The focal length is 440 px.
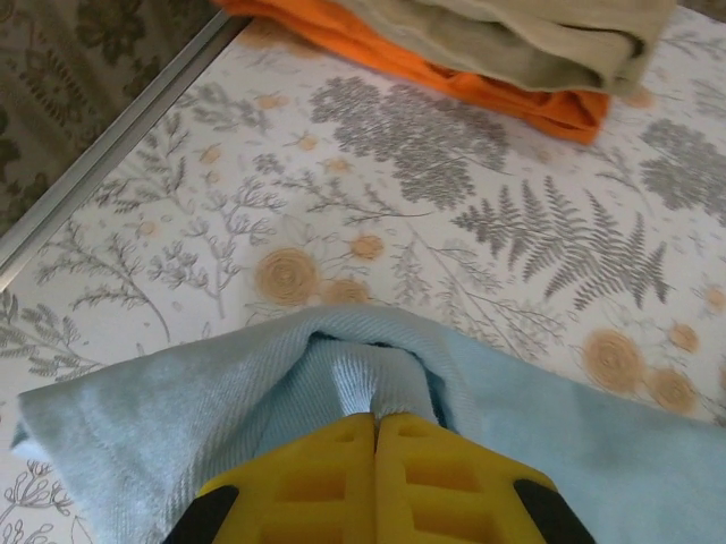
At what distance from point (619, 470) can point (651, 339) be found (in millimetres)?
106

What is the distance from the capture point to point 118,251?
0.908 ft

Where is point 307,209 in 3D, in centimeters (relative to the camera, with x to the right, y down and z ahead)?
(-4.0, -4.3, 30.2)

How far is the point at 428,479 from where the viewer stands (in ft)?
0.235

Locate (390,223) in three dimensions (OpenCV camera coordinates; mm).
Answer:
(16, -34, 304)

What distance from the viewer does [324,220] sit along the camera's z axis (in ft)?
0.984

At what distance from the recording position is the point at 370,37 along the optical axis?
326 mm

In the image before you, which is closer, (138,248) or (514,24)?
(514,24)

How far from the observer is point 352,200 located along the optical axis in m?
0.308

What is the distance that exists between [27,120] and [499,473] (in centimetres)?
37.1

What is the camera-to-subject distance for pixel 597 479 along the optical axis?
0.223 m

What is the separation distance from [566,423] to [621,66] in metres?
0.210

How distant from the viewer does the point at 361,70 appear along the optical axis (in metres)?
0.354

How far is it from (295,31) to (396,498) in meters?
0.364

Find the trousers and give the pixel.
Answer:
(376, 380)

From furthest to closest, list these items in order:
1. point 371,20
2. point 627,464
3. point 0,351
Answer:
point 371,20
point 0,351
point 627,464

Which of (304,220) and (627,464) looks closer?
(627,464)

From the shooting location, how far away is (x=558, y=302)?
0.294 meters
